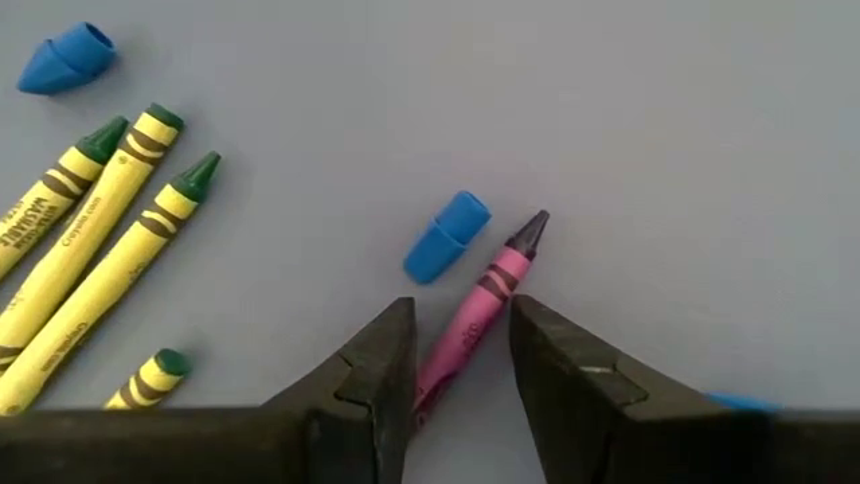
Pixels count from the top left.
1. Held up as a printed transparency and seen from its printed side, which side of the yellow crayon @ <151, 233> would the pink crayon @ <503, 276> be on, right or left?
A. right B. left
A
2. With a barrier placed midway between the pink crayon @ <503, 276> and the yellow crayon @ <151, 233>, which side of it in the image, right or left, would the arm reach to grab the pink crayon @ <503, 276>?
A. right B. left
A
